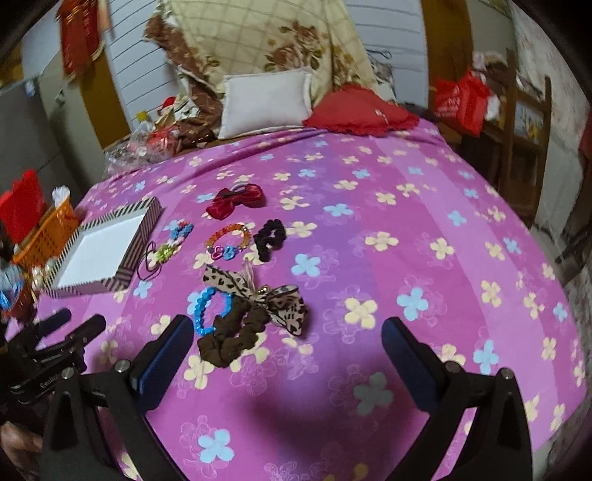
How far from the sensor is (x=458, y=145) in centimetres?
70.8

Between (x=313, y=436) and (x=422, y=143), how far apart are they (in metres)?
0.707

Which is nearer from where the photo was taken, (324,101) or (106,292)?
(106,292)

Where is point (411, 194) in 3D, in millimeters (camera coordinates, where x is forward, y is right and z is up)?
(350, 225, 105)

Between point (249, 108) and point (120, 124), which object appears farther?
point (120, 124)

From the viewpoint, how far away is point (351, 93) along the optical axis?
66.7cm

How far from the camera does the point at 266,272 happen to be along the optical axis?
28.3 centimetres

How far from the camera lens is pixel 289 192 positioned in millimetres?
405

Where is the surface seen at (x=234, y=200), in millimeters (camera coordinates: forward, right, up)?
(391, -92, 94)

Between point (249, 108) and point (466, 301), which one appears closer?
point (466, 301)

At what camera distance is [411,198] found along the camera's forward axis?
1.124ft

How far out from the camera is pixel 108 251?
384 millimetres

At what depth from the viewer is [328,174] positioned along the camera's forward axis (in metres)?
0.431

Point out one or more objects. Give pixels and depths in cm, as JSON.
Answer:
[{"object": "brown scrunchie", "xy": [237, 339], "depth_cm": 20.7}]

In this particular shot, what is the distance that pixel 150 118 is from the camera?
99.8 centimetres

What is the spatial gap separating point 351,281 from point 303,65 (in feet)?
3.458

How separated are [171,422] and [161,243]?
0.302 metres

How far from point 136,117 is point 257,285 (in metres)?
1.430
